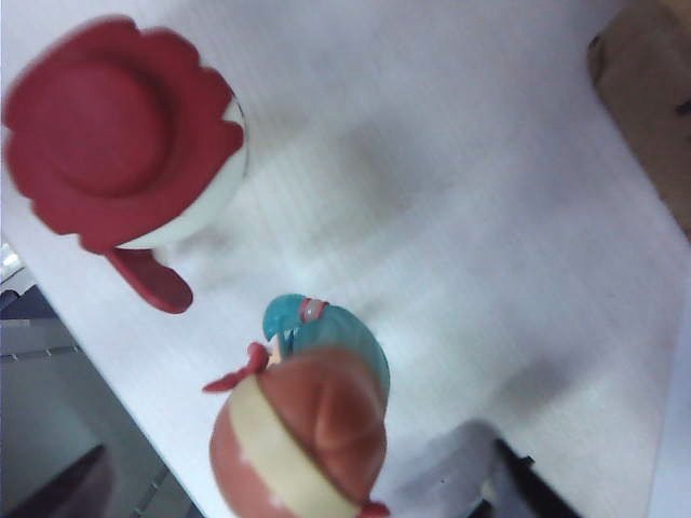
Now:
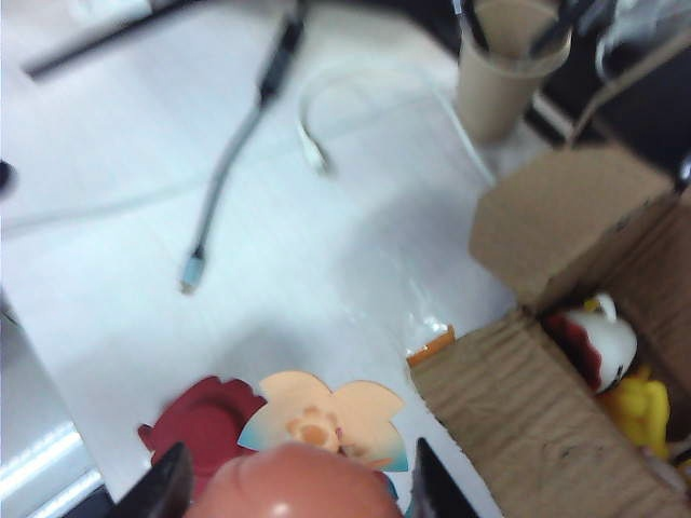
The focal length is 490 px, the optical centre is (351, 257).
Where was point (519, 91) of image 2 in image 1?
out of view
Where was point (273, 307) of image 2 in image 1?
out of view
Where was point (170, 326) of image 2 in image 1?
out of view
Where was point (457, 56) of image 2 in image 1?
out of view
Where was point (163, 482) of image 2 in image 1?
on the gripper
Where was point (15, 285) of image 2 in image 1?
out of view
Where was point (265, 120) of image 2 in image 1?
out of view
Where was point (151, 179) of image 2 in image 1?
out of view
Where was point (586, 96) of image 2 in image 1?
out of view
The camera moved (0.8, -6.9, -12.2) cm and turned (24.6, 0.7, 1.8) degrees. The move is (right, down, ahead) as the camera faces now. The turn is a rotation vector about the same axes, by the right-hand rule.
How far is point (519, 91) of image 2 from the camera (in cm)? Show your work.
Same point in image 1: out of view, so can't triangulate
Depth ≈ 35.0 cm
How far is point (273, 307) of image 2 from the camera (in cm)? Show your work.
Same point in image 1: out of view, so can't triangulate
Depth ≈ 35.8 cm
